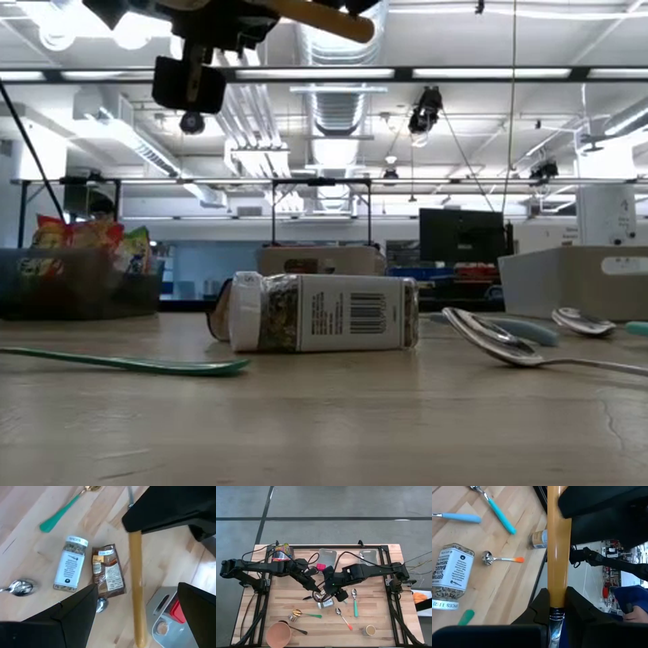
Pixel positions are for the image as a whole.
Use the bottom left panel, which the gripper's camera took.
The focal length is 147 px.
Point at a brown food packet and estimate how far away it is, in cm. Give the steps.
Pixel: (108, 575)
Edges: (92, 574), (120, 568)
Size in the image = sqrt((120 - 92)^2 + (574 - 568)^2) = 29 px
Real size ≈ 6.8 cm
Depth = focal length * real size / size in the image = 147 * 6.8 / 29 = 34.5 cm
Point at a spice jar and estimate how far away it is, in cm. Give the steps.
Pixel: (70, 567)
Edges: (63, 590), (77, 537)
Size in the image = sqrt((77 - 63)^2 + (590 - 537)^2) = 55 px
Real size ≈ 10.5 cm
Depth = focal length * real size / size in the image = 147 * 10.5 / 55 = 28.1 cm
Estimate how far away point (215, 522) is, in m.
0.12
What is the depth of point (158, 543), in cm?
40.4
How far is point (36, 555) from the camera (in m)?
0.29
